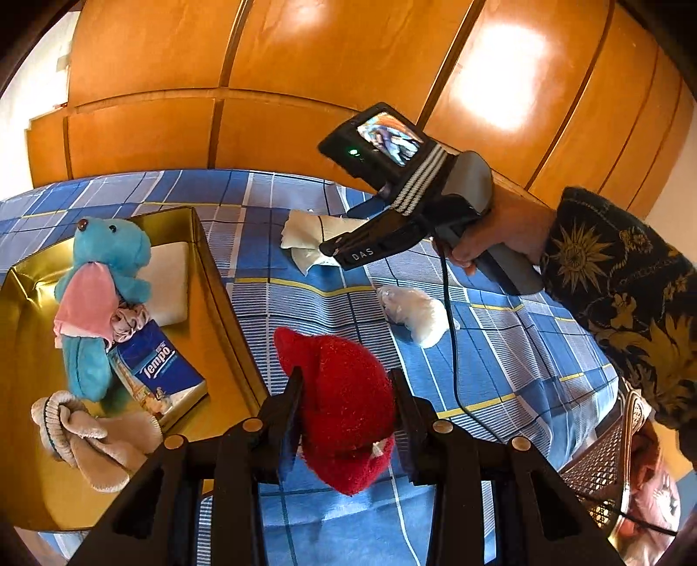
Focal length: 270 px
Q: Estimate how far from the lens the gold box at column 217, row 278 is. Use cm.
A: 19.7 cm
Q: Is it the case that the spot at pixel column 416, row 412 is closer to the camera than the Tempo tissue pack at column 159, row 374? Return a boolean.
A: true
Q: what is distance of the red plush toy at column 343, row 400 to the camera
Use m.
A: 0.094 m
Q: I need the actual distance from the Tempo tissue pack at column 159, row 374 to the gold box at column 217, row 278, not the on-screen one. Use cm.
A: 8.8 cm
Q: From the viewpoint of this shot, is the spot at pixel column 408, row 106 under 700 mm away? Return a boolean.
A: true
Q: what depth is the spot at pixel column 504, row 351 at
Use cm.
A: 33.9 cm
